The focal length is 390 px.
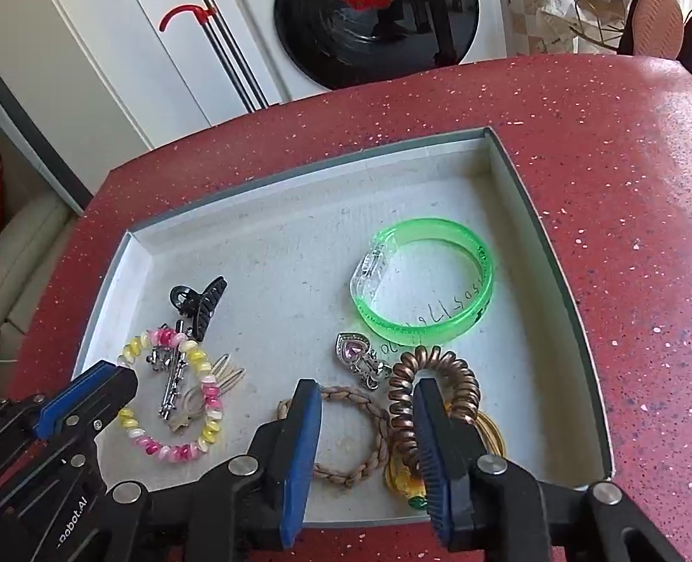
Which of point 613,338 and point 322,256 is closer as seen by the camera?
point 613,338

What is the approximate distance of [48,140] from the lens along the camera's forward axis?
0.717 metres

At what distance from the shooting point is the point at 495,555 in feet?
0.169

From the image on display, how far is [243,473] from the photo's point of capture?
75mm

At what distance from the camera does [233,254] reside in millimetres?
272

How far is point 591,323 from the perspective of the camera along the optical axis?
0.167 m

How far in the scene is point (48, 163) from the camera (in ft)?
2.527

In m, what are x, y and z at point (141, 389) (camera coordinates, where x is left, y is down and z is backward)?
(0.137, 0.071, -0.229)

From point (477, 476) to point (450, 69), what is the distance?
390mm

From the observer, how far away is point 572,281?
0.603 feet

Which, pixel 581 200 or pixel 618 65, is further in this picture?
pixel 618 65

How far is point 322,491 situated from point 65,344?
0.958 feet

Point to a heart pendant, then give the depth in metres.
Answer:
(356, 356), 0.189 metres

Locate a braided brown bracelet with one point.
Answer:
(356, 432)

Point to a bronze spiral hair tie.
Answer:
(432, 375)

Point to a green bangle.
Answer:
(426, 279)

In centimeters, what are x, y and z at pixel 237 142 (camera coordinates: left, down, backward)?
(11.5, -14.6, -38.6)

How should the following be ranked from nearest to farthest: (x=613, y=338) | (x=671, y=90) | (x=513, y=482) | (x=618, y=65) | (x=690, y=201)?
(x=513, y=482) → (x=613, y=338) → (x=690, y=201) → (x=671, y=90) → (x=618, y=65)

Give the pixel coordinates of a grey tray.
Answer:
(280, 216)

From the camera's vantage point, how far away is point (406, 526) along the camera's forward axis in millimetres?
143

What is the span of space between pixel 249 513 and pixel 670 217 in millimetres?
266

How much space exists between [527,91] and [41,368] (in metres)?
0.526
